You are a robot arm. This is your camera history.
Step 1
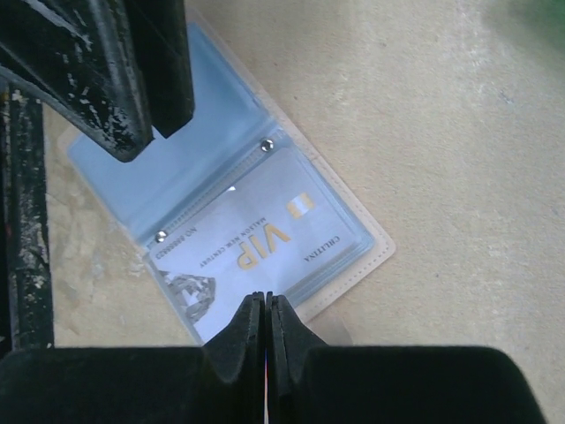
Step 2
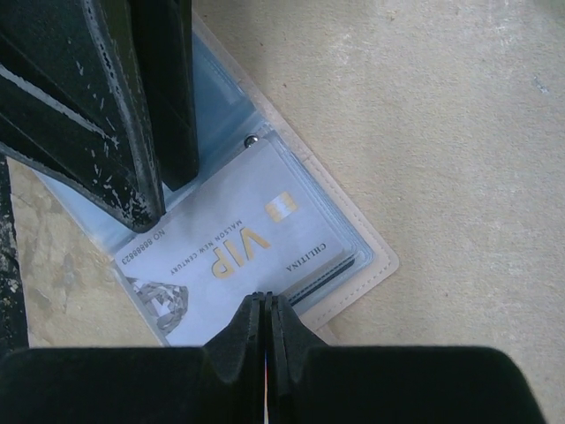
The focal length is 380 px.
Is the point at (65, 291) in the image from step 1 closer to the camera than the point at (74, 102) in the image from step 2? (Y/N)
N
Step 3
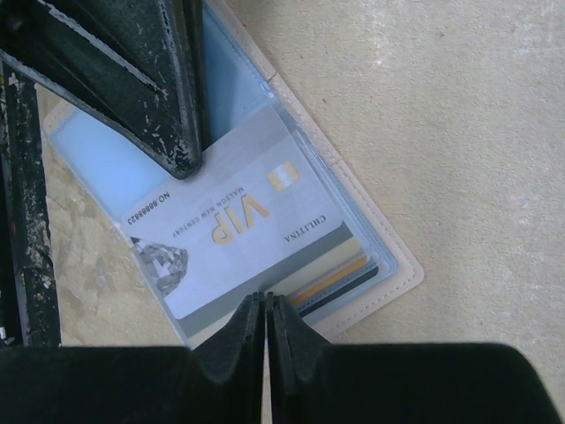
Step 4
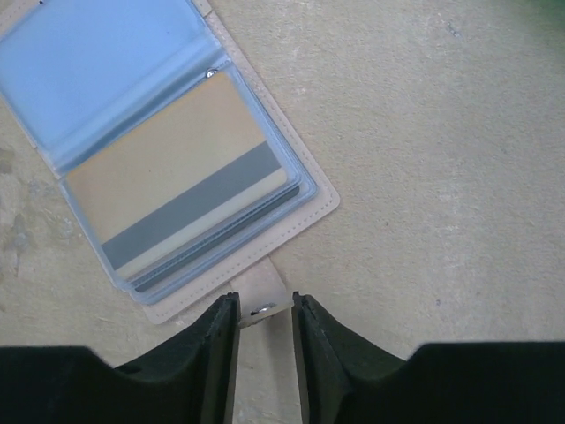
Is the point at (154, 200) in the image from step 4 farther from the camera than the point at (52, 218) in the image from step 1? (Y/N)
N
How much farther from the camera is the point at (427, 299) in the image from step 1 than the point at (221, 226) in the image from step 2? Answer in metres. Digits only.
0.024
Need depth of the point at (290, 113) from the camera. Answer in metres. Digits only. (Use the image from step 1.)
0.190
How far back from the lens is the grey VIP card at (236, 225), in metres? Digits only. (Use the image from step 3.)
0.156
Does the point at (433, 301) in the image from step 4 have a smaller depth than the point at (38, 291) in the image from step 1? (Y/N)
Y
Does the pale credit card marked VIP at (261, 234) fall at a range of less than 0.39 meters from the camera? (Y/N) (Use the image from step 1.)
Y
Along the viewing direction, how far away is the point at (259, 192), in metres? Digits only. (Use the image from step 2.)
0.154
